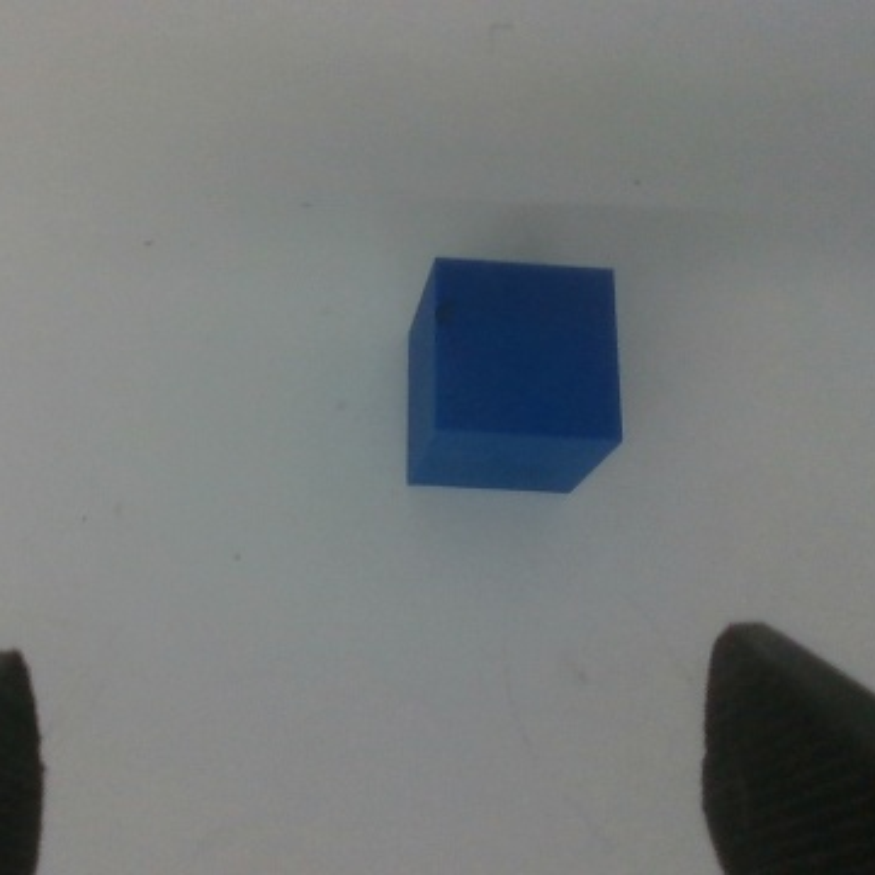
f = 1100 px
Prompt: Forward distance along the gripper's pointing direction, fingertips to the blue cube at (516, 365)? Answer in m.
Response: It's 0.182 metres.

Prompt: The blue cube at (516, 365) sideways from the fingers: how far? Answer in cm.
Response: 4.2 centimetres to the right, roughly.

